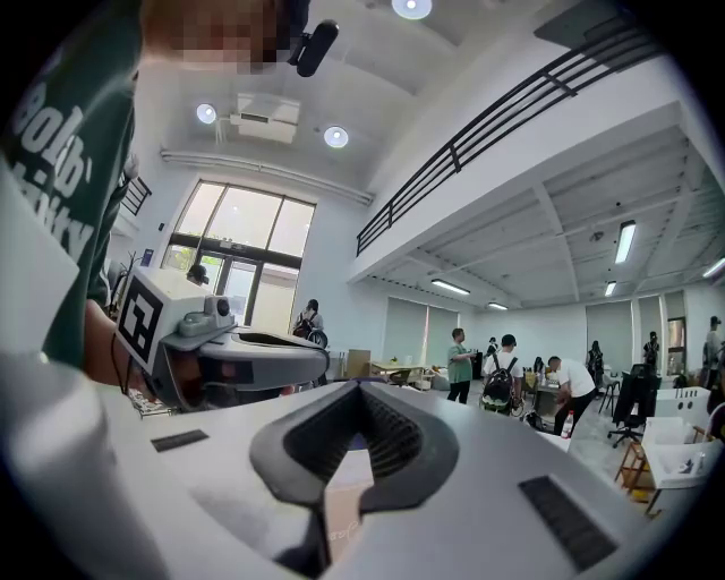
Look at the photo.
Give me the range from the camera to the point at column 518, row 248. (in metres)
About 1.747 m.
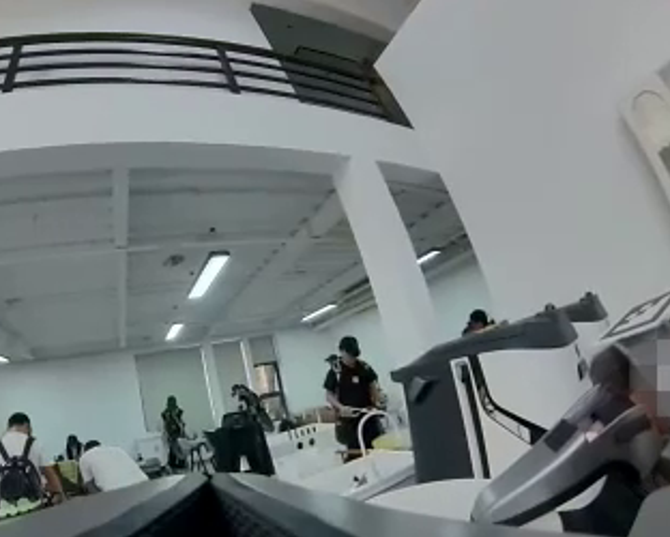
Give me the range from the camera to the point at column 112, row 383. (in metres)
About 3.763 m.
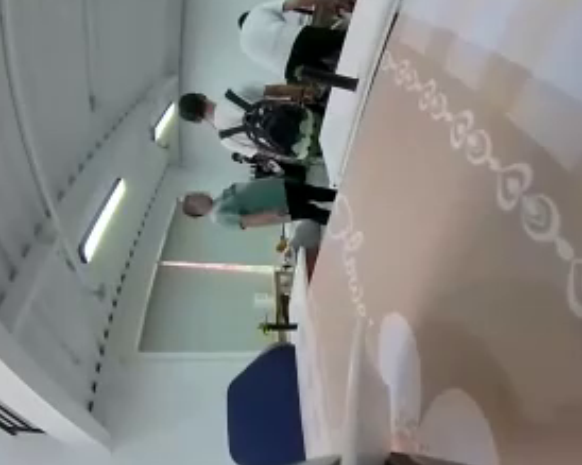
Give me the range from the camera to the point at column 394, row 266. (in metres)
About 0.196 m.
